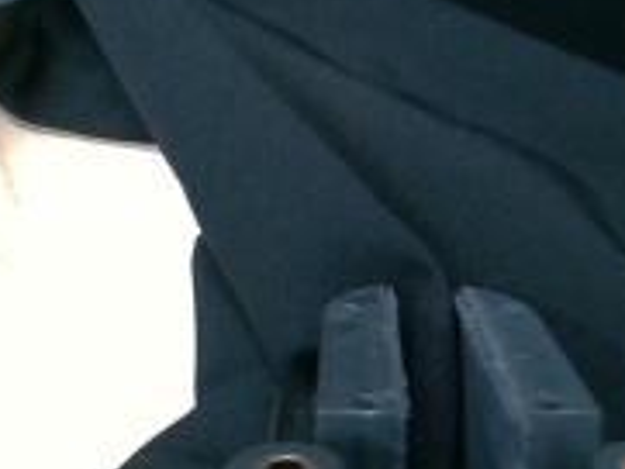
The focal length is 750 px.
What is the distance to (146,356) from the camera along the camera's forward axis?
13.1 cm

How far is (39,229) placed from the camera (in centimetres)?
14.9

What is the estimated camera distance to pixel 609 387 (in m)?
0.096

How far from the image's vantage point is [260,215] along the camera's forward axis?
0.118 m

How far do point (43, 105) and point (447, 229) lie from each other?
0.086m

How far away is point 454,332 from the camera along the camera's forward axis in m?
0.099

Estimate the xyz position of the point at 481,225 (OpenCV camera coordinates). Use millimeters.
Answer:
(27, -1, 118)

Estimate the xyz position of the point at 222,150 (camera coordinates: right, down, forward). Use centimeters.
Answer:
(-1.4, -1.4, 12.6)

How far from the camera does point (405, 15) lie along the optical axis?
152 mm

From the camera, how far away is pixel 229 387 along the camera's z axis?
9.9 centimetres

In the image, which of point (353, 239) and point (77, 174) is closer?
point (353, 239)

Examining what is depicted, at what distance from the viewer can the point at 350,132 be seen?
0.448ft

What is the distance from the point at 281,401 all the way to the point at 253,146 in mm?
48

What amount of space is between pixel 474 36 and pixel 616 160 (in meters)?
0.038

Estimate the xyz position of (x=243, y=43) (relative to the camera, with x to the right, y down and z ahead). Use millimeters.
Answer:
(-13, -38, 154)

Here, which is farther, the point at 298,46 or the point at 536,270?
the point at 298,46

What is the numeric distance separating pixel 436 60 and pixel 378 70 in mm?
11

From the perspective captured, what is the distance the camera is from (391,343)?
8.6cm

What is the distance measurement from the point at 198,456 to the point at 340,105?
78 millimetres

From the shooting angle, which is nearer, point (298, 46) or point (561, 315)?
point (561, 315)

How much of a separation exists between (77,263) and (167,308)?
0.025 m
